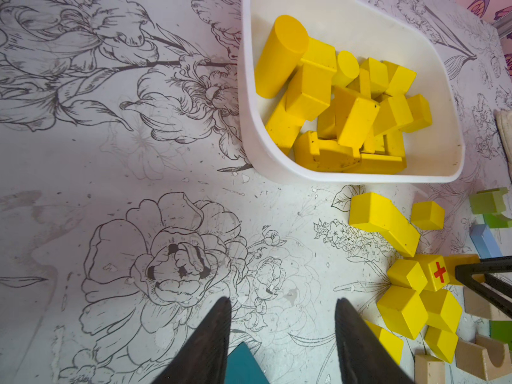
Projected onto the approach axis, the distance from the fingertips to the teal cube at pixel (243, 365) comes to 23 millimeters.
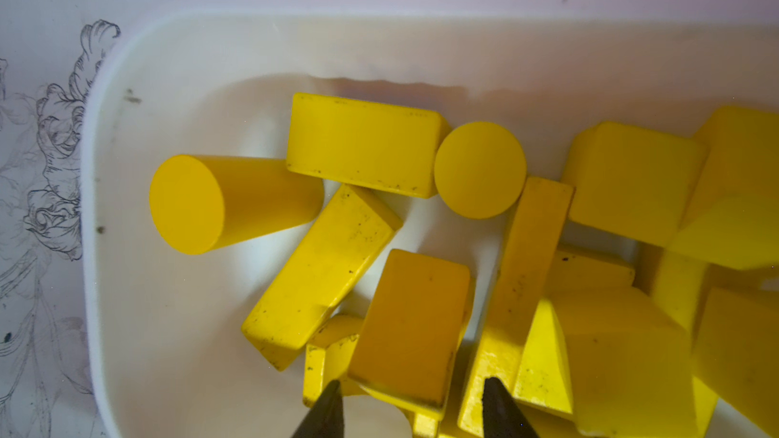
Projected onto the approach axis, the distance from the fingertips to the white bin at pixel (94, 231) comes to 31 millimeters.
